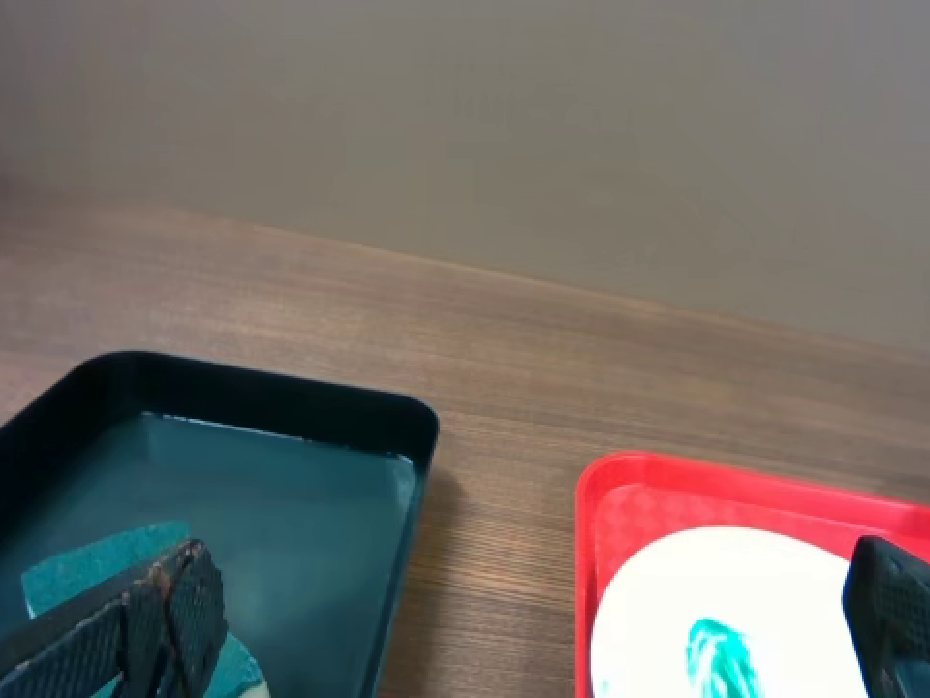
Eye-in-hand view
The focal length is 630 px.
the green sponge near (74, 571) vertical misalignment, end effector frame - 0.098 meters down.
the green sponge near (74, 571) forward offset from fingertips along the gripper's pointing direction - 0.095 meters.
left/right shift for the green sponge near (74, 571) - 0.166 meters to the left.
